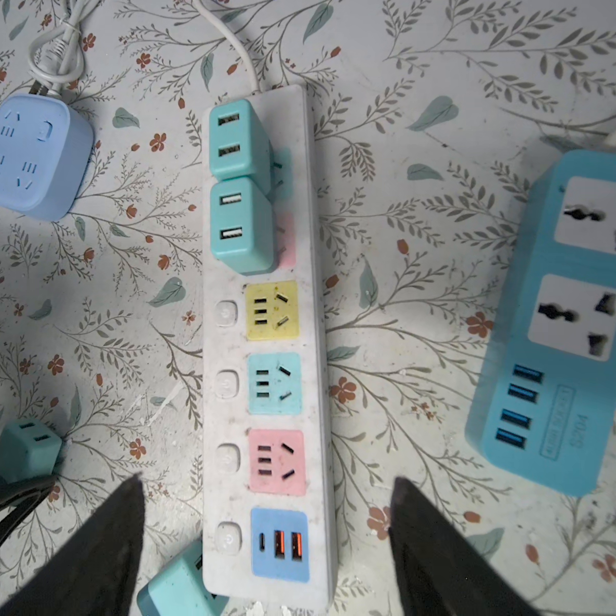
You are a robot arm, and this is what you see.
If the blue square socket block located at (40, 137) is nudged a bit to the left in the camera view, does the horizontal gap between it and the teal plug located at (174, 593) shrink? No
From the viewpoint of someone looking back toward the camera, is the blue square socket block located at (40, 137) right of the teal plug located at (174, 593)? Yes
